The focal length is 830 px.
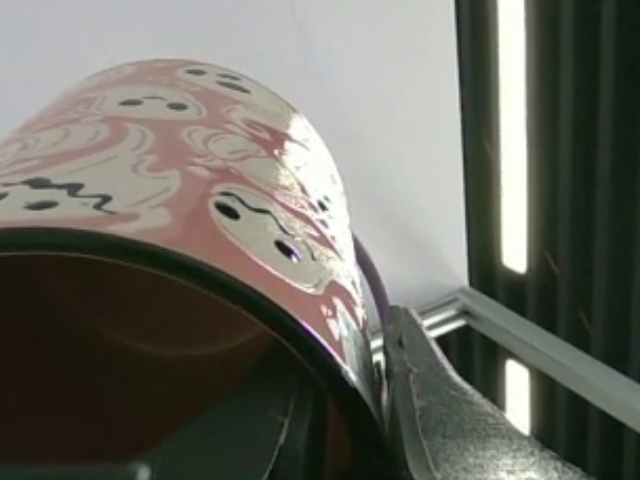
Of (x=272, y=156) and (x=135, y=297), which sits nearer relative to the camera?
(x=272, y=156)

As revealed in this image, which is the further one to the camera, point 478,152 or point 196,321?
point 478,152

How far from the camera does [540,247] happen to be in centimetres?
279.3

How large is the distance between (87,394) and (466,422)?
11.4cm

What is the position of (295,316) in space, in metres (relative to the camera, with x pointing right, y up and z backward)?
(-0.003, -0.010, -0.109)

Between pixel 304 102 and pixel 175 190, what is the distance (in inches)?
29.33

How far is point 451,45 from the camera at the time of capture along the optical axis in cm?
91.6

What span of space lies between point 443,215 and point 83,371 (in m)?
0.840

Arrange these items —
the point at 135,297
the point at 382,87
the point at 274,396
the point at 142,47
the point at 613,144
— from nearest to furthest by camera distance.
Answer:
the point at 274,396, the point at 135,297, the point at 142,47, the point at 382,87, the point at 613,144

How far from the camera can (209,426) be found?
0.297 feet

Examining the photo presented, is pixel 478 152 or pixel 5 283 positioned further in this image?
pixel 478 152

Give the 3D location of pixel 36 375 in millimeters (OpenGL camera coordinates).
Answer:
(-59, -28, -174)

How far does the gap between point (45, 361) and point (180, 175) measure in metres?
0.071

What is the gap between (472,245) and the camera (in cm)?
310.5

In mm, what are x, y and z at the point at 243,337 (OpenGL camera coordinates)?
(-18, -23, -194)

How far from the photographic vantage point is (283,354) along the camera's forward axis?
11.4 cm

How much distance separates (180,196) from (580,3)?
2314mm

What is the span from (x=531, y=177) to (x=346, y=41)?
1.939 meters

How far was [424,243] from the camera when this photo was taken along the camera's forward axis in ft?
3.269

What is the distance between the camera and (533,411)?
2.997m

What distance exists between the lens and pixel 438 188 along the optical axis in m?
0.978

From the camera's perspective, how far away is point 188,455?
0.267 feet

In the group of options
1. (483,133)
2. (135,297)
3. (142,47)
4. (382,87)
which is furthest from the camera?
(483,133)
